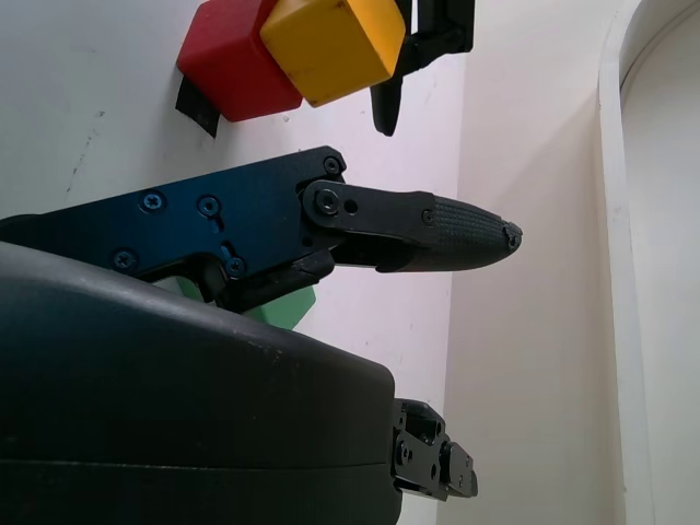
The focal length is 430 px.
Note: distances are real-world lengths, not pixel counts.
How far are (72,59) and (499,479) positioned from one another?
755 millimetres

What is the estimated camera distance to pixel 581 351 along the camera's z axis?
0.712 metres

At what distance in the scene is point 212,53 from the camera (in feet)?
0.683

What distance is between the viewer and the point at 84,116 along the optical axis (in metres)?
0.175

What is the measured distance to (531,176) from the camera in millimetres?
839

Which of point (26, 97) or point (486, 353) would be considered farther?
point (486, 353)

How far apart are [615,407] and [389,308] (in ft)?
1.342

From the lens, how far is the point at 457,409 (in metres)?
0.733

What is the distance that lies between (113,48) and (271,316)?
138mm

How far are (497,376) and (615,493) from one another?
0.228 meters

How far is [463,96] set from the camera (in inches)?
36.61

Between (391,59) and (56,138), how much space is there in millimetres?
148

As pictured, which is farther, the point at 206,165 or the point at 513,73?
the point at 513,73

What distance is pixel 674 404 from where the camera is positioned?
0.671 meters

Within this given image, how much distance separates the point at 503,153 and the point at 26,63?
839 millimetres

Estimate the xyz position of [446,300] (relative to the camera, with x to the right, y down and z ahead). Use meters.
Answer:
(0.146, 0.061, 0.718)

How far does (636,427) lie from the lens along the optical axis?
0.589 metres

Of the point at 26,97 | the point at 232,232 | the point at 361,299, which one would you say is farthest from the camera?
the point at 361,299

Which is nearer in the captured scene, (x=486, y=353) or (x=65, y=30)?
(x=65, y=30)

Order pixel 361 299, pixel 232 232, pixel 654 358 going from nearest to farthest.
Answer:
pixel 232 232, pixel 361 299, pixel 654 358

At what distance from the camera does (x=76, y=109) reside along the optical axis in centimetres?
17.2

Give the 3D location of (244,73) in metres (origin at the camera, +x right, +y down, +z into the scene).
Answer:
(-0.058, -0.095, 0.214)

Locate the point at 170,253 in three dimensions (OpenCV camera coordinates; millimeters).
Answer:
(-34, -2, 78)
